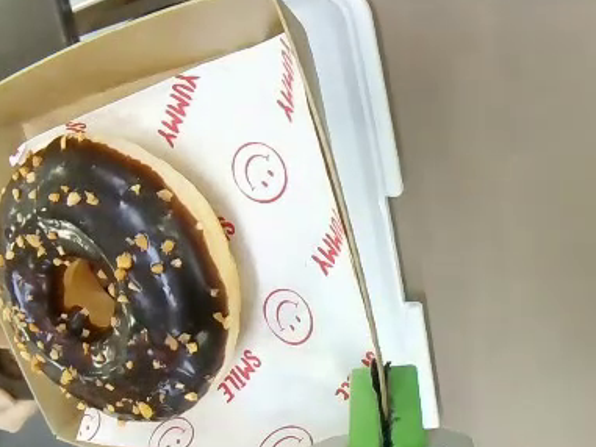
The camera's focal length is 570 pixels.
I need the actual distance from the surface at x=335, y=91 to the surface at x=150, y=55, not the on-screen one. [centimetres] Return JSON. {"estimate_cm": 29.6}
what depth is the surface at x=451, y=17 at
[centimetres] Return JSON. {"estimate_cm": 38.5}
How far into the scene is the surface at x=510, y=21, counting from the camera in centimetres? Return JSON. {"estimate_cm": 37.2}
